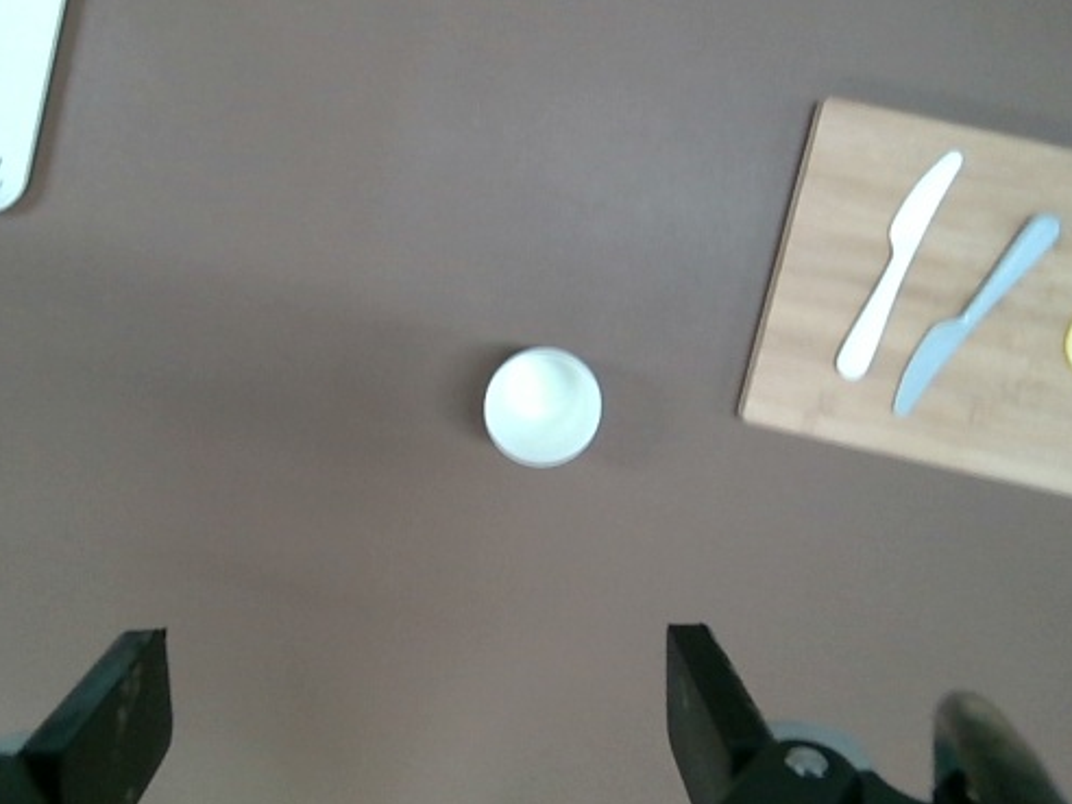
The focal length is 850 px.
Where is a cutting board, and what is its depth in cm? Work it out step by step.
Pixel: (1007, 415)
Opposite edges: (950, 467), (1024, 139)
Apparent span = √((1024 − 950)² + (467 − 139)²) = 336 px
True span ≈ 24.3 cm
Depth = focal length × true span ÷ apparent span = 850 × 24.3 ÷ 336 = 61.5 cm
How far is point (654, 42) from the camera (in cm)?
61.0
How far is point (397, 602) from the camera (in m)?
0.662
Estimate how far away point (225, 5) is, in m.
0.621
